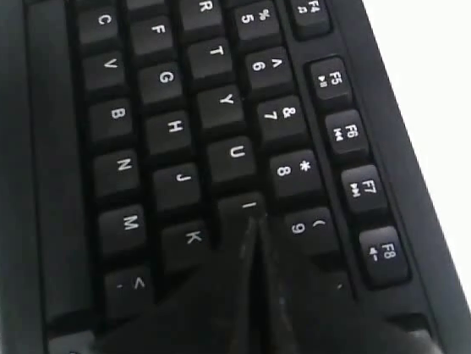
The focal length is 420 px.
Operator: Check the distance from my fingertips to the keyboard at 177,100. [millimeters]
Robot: Roughly 60 millimeters.
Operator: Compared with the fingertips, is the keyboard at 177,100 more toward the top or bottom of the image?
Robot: Top.
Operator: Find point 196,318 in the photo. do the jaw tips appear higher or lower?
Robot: Higher.
